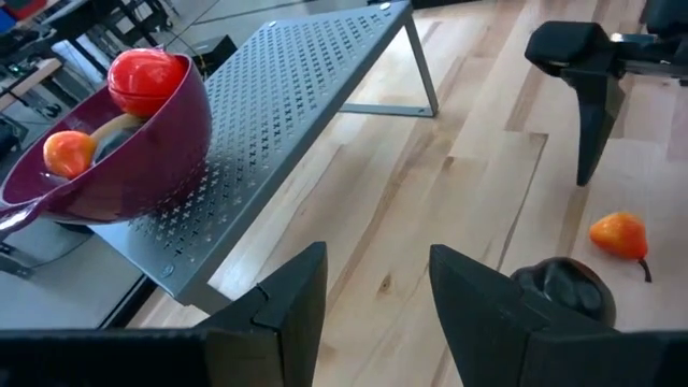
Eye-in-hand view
To slide the purple colander bowl near x=148, y=173 toward the centre of the photo, which side of it should you push on, right or left? Left
If the red ball had to be moved to sit on the centre marker, should it go left or right? Right
If the gripper and the red ball were listed in the camera's left-to-right order, would the red ball come last? No
